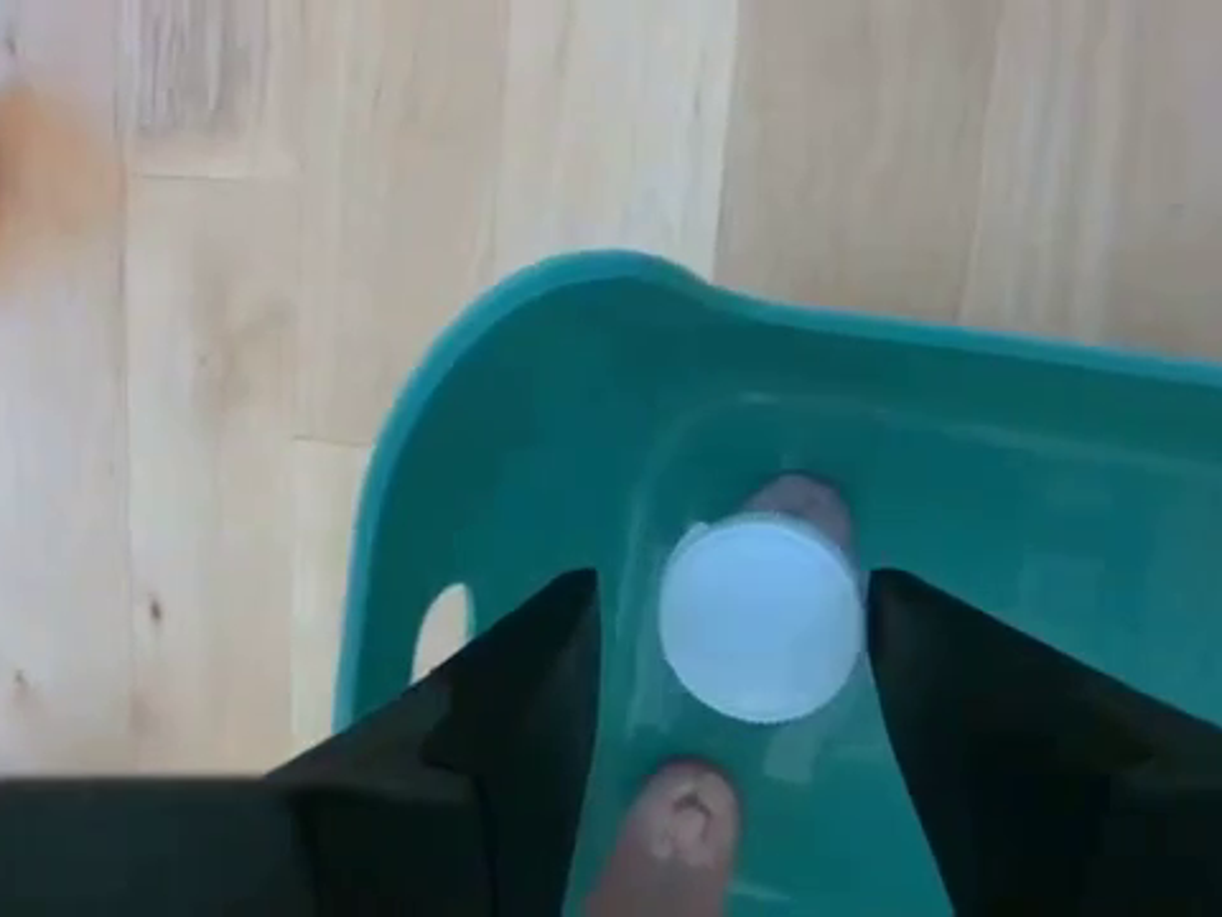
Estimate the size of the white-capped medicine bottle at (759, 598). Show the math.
Actual size: about 2.7 cm
Edge pixels: (759, 513), (759, 724)
Size in pixels = 724 - 513 = 211 px
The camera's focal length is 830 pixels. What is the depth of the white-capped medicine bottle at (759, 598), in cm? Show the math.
Distance from the camera = focal length * actual size / size in pixels = 830 * 2.7 / 211 = 10.6 cm
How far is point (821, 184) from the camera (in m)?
0.155
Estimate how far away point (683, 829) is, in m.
0.156
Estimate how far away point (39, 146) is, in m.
0.193
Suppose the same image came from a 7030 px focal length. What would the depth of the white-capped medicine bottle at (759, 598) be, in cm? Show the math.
Distance from the camera = focal length * actual size / size in pixels = 7030 * 2.7 / 211 = 90.0 cm
